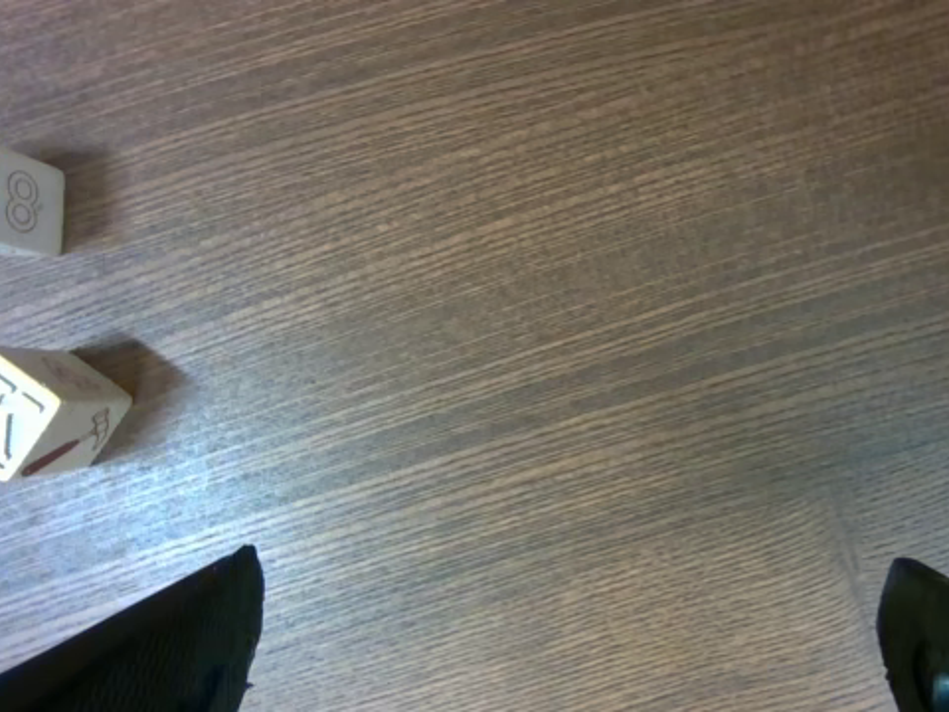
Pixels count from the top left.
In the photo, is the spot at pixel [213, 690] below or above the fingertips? Below
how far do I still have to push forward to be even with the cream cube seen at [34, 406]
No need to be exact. 3 inches
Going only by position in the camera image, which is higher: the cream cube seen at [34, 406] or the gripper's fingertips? The cream cube seen at [34, 406]
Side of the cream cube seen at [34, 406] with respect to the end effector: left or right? Left
